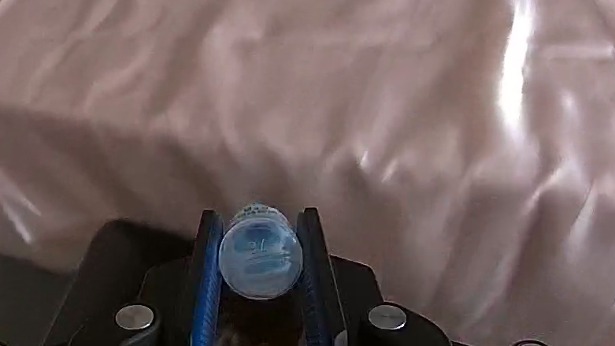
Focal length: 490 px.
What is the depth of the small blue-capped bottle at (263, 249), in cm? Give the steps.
True size ≈ 2.2 cm
Opposite edges: (246, 299), (277, 209)
Size in the image = √((277 − 246)² + (299 − 209)²) = 95 px
Distance = focal length × true size / size in the image = 490 × 2.2 / 95 = 11.3 cm
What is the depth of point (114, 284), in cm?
37.0
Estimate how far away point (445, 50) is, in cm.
26.5
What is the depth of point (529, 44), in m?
0.26
